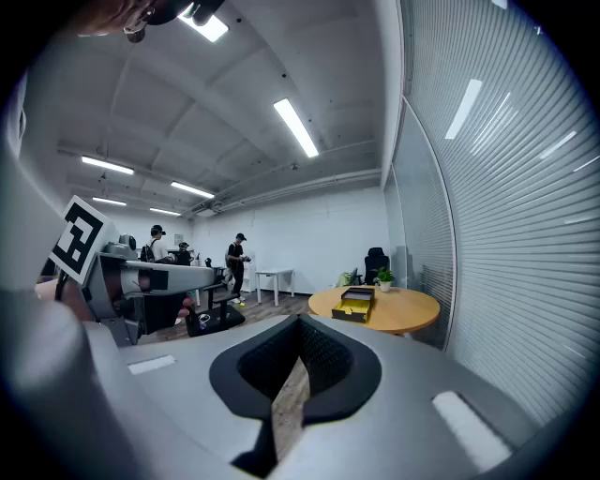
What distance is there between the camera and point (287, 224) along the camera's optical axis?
3917 mm

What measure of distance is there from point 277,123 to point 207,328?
353.2 centimetres

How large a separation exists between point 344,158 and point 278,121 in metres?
1.749

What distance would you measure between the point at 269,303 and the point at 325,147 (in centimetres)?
394.0

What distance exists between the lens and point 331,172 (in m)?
3.252

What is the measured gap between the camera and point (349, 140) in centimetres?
275.5

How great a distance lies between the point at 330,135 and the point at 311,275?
334.0 centimetres

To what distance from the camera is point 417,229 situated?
120.4cm

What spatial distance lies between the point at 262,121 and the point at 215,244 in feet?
15.405

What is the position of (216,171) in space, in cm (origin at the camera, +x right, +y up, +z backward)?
(-254.1, 213.0, -364.8)

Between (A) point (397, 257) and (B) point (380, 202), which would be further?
(B) point (380, 202)

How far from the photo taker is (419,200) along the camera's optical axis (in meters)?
1.080

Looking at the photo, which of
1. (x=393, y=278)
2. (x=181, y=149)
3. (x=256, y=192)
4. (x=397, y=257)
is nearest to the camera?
(x=393, y=278)

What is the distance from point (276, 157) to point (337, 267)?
3265 millimetres

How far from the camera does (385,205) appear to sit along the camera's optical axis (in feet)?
8.995

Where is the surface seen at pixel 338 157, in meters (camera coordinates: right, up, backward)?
(0.932, 2.034, -3.088)

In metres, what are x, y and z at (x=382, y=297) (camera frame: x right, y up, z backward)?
(0.663, -0.455, -1.018)

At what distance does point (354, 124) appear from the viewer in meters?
2.287

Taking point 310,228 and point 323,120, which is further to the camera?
point 310,228

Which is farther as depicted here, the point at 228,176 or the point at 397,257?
the point at 228,176

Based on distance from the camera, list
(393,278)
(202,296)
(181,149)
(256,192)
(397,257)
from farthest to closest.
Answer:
(256,192) → (202,296) → (181,149) → (397,257) → (393,278)

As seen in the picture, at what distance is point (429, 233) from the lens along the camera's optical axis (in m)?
0.950

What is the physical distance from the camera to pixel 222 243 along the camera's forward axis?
502.6 centimetres
